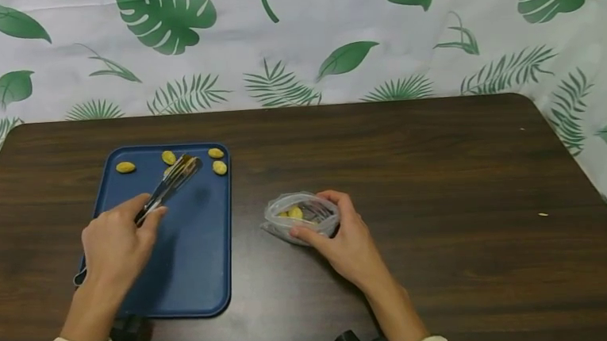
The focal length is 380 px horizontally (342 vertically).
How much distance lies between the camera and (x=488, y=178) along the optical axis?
0.690 meters

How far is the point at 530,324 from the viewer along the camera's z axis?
0.573m

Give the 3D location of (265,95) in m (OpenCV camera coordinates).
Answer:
(-0.072, -0.159, 0.708)

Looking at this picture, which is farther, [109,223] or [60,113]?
[60,113]

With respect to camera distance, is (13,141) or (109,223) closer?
(109,223)

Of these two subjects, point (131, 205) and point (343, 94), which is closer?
point (131, 205)

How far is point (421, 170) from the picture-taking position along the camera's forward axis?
69.0cm

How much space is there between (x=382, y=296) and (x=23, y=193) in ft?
1.900

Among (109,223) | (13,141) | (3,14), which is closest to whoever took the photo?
(109,223)

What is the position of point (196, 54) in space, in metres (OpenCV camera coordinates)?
(-0.178, -0.218, 0.604)

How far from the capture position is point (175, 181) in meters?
0.510

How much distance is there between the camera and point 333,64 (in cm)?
67.2

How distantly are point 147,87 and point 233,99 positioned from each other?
162 millimetres

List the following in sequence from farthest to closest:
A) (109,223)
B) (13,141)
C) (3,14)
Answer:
(13,141), (3,14), (109,223)

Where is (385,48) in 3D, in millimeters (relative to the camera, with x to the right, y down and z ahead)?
(138, -232, 660)

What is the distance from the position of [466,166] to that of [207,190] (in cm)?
43.6

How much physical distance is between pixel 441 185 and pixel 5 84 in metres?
0.780

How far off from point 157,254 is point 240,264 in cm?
12.7

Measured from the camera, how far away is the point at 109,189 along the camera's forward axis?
0.601 m

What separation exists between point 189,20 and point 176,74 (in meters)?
0.124

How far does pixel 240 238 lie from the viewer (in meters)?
0.586

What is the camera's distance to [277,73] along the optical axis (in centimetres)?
67.1

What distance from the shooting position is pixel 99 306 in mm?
393
